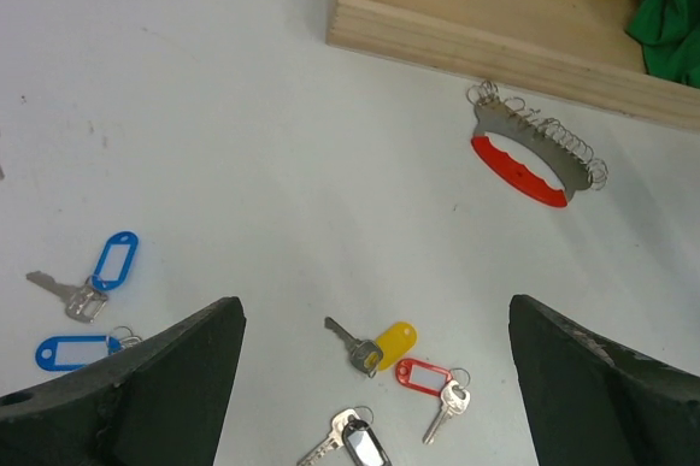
Which side of the blue-tagged key seen at (x=115, y=261) is the midpoint between the blue-tagged key seen at (x=115, y=261) and the red-tagged key seen at (x=419, y=376), right or left?

Right.

If the image were flipped only top to bottom, which side of the red-tagged key seen at (x=419, y=376) would the blue-tagged key seen at (x=115, y=261) be on, left or right?

Left.

Suppose the image is a map with north at the top. Is the yellow-tagged key seen at (x=395, y=341) north of the blue-tagged key seen at (x=115, y=261)?

No.

